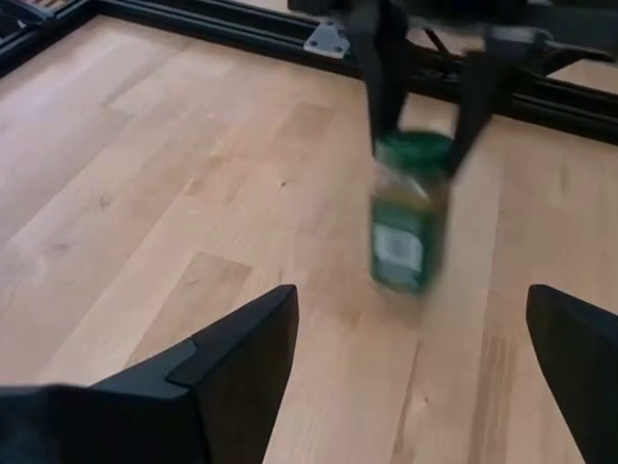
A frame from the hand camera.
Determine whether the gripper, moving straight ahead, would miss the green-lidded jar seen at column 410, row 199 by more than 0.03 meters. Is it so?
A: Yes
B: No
B
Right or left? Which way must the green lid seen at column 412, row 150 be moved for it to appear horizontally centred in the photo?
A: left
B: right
A
